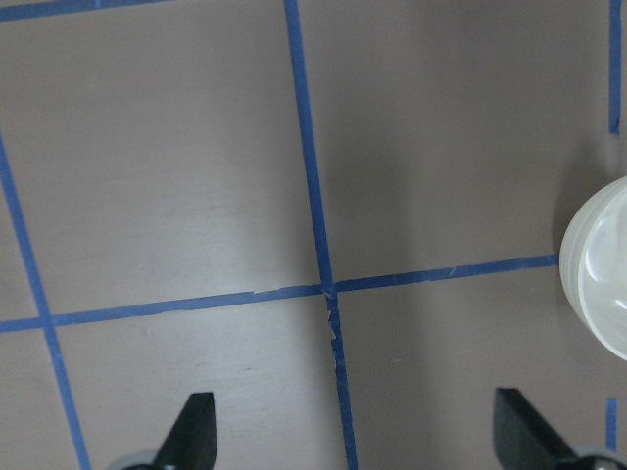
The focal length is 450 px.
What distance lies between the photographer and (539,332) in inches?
15.56

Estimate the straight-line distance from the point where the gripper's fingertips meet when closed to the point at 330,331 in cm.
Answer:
23.1

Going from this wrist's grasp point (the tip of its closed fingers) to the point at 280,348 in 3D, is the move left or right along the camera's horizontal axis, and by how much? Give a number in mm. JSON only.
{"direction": "left", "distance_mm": 43}

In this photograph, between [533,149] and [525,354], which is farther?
[525,354]

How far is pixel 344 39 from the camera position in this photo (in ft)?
1.13

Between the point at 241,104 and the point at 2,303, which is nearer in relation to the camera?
the point at 241,104

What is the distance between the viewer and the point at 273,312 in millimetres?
385

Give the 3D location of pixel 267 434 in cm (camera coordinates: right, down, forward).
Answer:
(-4.3, 17.7, 40.7)

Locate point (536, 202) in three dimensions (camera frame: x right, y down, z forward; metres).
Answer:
(0.181, -0.029, 0.373)

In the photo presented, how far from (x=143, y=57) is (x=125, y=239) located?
0.14m

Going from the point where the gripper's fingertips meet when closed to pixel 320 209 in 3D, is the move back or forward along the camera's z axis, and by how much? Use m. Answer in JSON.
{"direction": "forward", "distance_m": 0.209}

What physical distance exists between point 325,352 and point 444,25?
0.918 feet

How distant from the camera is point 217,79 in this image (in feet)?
1.14

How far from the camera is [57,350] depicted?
0.39 meters

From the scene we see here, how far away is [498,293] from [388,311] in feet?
0.31

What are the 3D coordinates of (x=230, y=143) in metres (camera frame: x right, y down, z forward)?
(-0.067, -0.073, 0.357)

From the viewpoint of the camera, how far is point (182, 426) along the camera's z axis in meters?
0.12

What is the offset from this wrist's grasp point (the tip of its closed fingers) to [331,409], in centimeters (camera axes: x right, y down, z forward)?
(0.1, 9.6, 24.4)

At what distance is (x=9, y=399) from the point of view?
395 millimetres

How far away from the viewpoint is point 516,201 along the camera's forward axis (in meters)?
0.37

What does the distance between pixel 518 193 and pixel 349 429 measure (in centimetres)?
25.2

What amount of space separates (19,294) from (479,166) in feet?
1.29

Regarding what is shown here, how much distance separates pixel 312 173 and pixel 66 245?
208 mm

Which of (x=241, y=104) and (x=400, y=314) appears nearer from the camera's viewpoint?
(x=241, y=104)

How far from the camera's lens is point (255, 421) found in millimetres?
405
